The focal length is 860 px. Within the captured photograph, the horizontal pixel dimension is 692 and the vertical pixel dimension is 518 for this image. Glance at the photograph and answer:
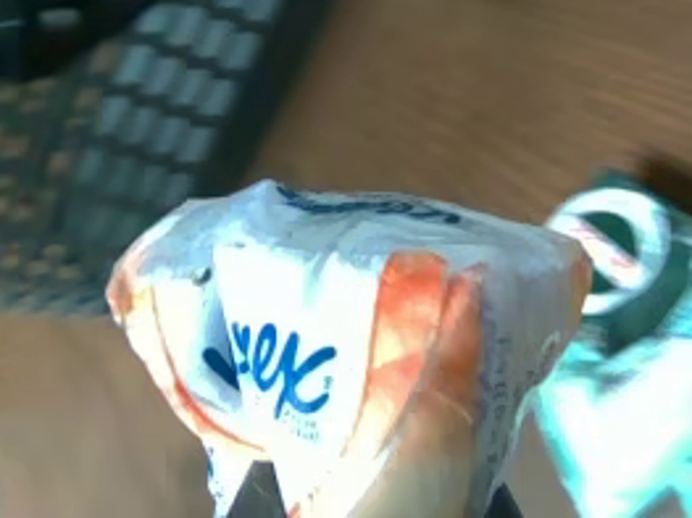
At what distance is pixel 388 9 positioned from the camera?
0.545m

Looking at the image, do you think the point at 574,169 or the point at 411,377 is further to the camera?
the point at 574,169

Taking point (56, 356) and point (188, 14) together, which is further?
point (56, 356)

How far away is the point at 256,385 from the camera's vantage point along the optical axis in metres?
0.084

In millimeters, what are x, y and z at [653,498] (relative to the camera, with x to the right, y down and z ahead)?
(113, 88, 319)

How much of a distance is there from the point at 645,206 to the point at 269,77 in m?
0.330

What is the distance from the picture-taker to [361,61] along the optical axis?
1.819 ft

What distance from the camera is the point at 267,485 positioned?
3.13 inches

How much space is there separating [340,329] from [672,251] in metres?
0.272

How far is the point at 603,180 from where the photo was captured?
0.360 m

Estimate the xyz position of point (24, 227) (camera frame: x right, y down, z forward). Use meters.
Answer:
(-0.207, -0.021, 0.551)

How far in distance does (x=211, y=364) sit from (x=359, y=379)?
2.3 cm

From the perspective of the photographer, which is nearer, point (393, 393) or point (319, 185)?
point (393, 393)

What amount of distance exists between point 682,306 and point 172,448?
41.5 centimetres

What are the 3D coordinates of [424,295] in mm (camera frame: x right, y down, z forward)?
(7, 3, 72)

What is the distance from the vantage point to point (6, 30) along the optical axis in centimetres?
29.8

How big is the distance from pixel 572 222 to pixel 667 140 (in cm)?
5.7

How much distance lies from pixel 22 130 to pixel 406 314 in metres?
0.491

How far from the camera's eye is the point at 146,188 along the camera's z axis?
0.585m

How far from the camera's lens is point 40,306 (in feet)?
1.941

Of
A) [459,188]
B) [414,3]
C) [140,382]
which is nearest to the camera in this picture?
[459,188]

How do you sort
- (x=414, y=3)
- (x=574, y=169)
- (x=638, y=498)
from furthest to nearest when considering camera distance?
(x=414, y=3) → (x=574, y=169) → (x=638, y=498)

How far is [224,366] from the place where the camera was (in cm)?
9.1
